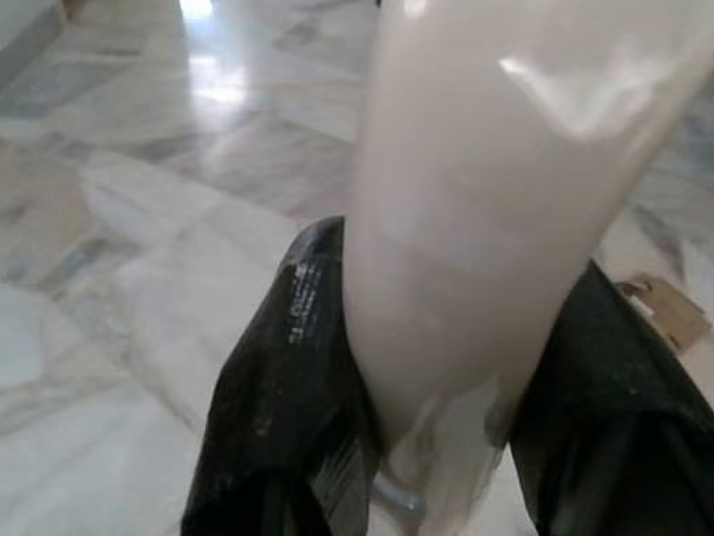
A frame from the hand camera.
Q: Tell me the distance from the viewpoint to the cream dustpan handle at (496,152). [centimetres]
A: 6.8
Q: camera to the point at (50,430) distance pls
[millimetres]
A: 838
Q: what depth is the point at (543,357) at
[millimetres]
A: 63
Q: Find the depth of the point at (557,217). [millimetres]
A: 70
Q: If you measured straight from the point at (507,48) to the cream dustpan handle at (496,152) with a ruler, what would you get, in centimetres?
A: 1.2
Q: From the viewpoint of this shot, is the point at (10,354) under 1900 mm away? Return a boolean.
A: True
